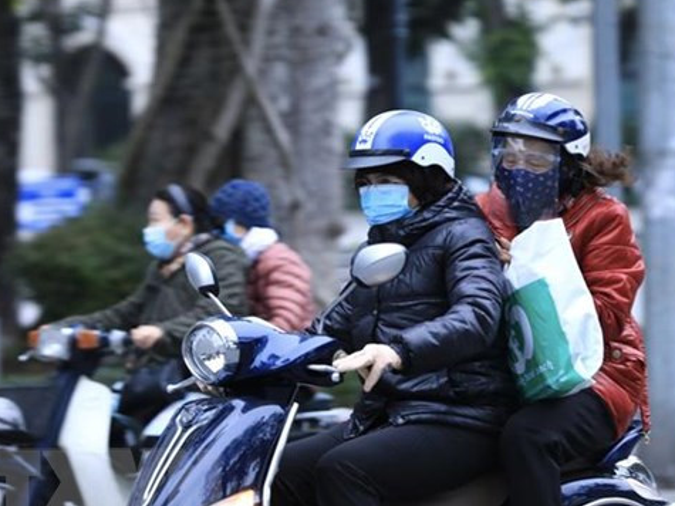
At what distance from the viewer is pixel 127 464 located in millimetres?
13221

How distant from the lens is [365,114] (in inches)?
2371

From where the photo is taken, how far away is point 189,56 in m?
22.9

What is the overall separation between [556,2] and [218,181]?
44.6 metres

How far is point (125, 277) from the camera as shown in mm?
23424

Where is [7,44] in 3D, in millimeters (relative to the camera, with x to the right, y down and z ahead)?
(-2411, -1523, 27170)

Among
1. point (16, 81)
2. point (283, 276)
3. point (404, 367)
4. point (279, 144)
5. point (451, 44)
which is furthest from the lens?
point (451, 44)

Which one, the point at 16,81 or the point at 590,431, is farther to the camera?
the point at 16,81

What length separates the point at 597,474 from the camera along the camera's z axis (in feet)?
34.7

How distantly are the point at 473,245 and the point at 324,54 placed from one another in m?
13.0

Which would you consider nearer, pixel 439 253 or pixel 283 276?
pixel 439 253

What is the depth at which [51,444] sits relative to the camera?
13.0m

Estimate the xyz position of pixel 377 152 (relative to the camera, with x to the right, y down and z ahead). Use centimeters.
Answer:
(10, -26, 979)

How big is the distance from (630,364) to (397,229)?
0.92m

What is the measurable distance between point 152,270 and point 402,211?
4.62m

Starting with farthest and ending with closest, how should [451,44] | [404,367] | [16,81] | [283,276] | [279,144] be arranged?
[451,44] → [16,81] → [279,144] → [283,276] → [404,367]

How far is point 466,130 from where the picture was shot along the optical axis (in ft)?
255

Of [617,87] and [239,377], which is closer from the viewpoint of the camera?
[239,377]

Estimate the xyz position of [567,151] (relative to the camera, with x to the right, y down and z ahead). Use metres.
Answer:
(0.64, -0.28, 10.39)

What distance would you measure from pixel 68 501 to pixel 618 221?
3420 millimetres

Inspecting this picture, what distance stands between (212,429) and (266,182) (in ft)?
41.9

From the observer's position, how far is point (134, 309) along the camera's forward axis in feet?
47.3

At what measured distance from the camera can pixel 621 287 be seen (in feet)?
33.7
